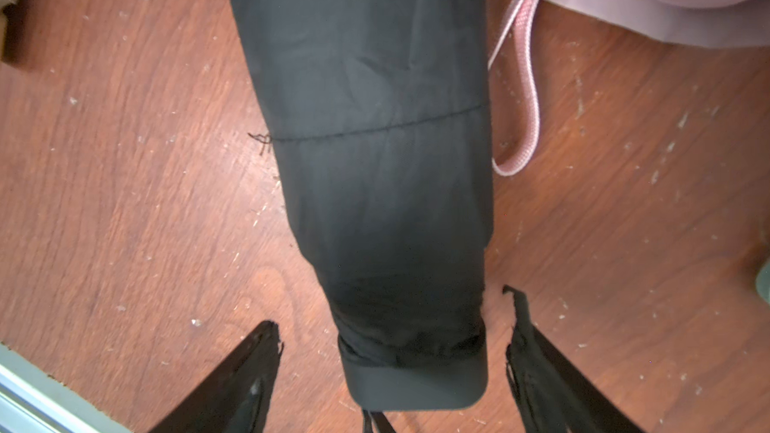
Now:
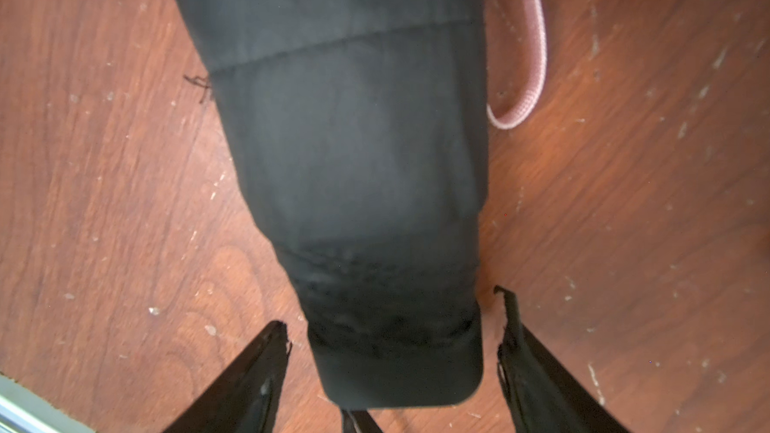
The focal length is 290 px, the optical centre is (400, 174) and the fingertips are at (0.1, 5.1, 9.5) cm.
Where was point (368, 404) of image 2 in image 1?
[388, 408]
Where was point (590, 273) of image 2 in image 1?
[580, 296]
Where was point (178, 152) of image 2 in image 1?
[227, 186]
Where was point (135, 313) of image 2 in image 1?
[179, 324]
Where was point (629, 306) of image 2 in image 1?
[615, 324]
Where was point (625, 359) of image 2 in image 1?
[612, 372]
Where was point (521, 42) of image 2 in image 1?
[519, 105]
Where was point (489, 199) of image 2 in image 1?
[493, 232]
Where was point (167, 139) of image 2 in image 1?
[218, 175]
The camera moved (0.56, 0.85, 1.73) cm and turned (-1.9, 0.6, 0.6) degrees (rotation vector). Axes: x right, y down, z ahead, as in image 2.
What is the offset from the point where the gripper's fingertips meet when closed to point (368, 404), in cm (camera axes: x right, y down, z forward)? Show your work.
Same point in image 1: (388, 408)
Lens distortion: small
With the camera's turn undone = (388, 408) rotated by (1.9, -0.6, -0.6) degrees = (388, 393)
Disparity in x = 388 - 368 = 20 px
Pixels from centre = 388 - 400 = -12 px
Depth = (focal length × move right - pixels from centre × move ahead) / disparity = (290 × 0.56 - (-12) × 1.73) / 20 = (162.4 - (-20.76)) / 20 = 183.16 / 20 = 9.2 cm
Right of the camera ≈ -1.0 cm
Down from the camera ≈ 6.8 cm
Offset = (right, down, depth) - fingertips = (-1.0, 6.8, 9.2) - (0.1, 5.1, 9.5) = (-1.1, 1.7, -0.3) cm
Would closing now pinch that exact spot? maybe
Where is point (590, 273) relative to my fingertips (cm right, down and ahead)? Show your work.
Same point in image 1: (580, 296)
Lens distortion: small
With the camera's turn undone = (580, 296) rotated by (1.9, -0.6, -0.6) degrees = (575, 282)
Disparity in x = 575 - 590 = -15 px
Pixels from centre = 575 - 400 = 175 px
Depth = (focal length × move right - pixels from centre × move ahead) / disparity = (290 × 0.56 - 175 × 1.73) / (-15) = (162.4 - 302.75) / (-15) = -140.35 / (-15) = 9.4 cm
Right of the camera ≈ 6.2 cm
Down from the camera ≈ 3.0 cm
Offset = (right, down, depth) - fingertips = (6.2, 3.0, 9.4) - (0.1, 5.1, 9.5) = (6.1, -2.1, -0.1) cm
Would closing now pinch that exact spot? no
